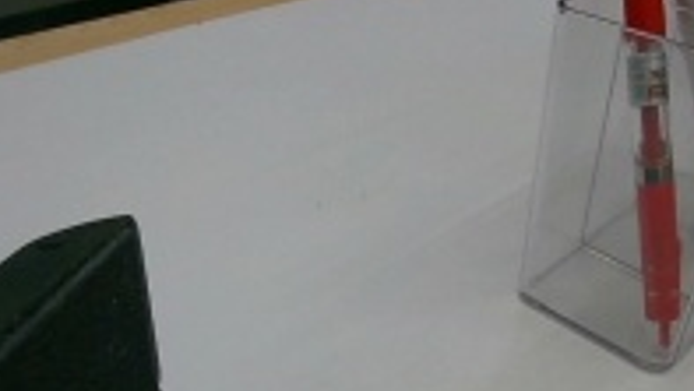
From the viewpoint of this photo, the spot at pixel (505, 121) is 38 centimeters away.
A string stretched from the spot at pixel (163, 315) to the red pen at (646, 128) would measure 17 centimeters.
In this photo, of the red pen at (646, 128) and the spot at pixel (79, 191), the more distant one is the spot at pixel (79, 191).
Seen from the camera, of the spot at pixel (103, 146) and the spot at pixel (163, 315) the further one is the spot at pixel (103, 146).
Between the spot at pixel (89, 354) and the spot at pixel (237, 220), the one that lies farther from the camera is the spot at pixel (237, 220).
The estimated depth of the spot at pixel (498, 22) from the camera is 50 centimeters.
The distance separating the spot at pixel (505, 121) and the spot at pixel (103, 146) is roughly 19 centimeters.
